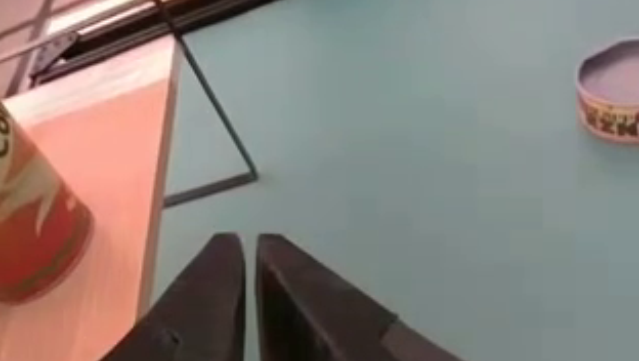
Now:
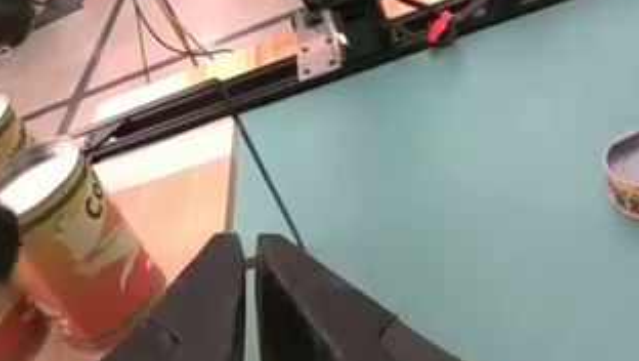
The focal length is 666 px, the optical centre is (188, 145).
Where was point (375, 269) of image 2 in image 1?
[331, 197]
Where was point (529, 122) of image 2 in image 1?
[498, 35]
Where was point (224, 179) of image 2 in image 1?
[160, 106]
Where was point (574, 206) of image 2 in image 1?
[542, 126]
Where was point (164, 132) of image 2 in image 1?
[110, 53]
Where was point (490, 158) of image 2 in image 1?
[455, 76]
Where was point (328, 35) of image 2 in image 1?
out of view
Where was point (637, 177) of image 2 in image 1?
[611, 94]
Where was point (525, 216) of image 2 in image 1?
[489, 137]
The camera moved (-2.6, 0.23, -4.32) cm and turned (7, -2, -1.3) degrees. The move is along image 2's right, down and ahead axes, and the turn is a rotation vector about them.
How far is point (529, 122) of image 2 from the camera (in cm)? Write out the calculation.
In image 1: (498, 35)
Lens distortion: small
Corrected for the turn = (498, 35) rotated by (-7, 2, 1.3) degrees = (524, 124)
Parallax in x = 524 − 529 = -5 px, too small to triangulate
Depth by eye ≈ 56.1 cm
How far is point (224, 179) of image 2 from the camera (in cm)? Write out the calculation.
In image 1: (160, 106)
Lens distortion: small
Corrected for the turn = (160, 106) rotated by (-7, 2, 1.3) degrees = (183, 187)
Parallax in x = 183 − 224 = -41 px
Pixels from centre = 183 − 188 = -5 px
Depth = (focal length × move right − pixels from centre × move ahead) / parallax = (666 × (-2.6) − (-5) × (-4.32)) / (-41) = (-1731.6 − 21.6) / (-41) = -1753.2 / (-41) = 42.8 cm
